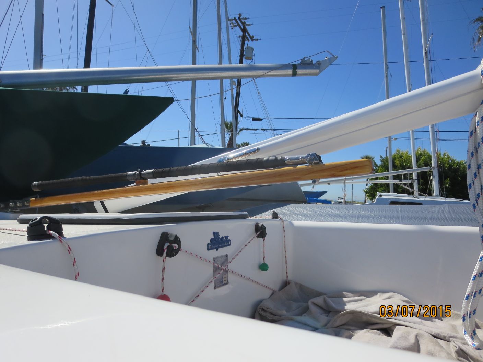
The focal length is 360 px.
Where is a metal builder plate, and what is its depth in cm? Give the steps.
Position in the image: (217, 269)
Opposite edges: (219, 287), (221, 255)
Size in pixels = √((221 − 219)² + (287 − 255)²) = 32 px
Real size ≈ 10.0 cm
Distance from the camera = focal length × real size / size in pixels = 360 × 10.0 / 32 = 112.5 cm
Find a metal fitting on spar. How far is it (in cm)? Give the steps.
Position in the image: (304, 158)
Opposite edges: (284, 160), (321, 158)
Size in pixels = √((321 − 284)² + (160 − 158)²) = 37 px
Real size ≈ 9.3 cm
Distance from the camera = focal length × real size / size in pixels = 360 × 9.3 / 37 = 90.5 cm
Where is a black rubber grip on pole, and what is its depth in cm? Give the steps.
Position in the image: (164, 173)
Opposite edges: (33, 186), (304, 159)
Size in pixels = √((304 − 33)² + (186 − 159)²) = 272 px
Real size ≈ 89.9 cm
Distance from the camera = focal length × real size / size in pixels = 360 × 89.9 / 272 = 119.0 cm
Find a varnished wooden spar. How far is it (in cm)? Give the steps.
Position in the image: (218, 183)
Opposite edges: (30, 203), (373, 166)
Size in pixels = √((373 − 30)² + (203 − 166)²) = 345 px
Real size ≈ 97.6 cm
Distance from the camera = focal length × real size / size in pixels = 360 × 97.6 / 345 = 101.8 cm
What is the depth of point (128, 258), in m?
0.90
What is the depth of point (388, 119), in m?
0.97
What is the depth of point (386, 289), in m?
1.26
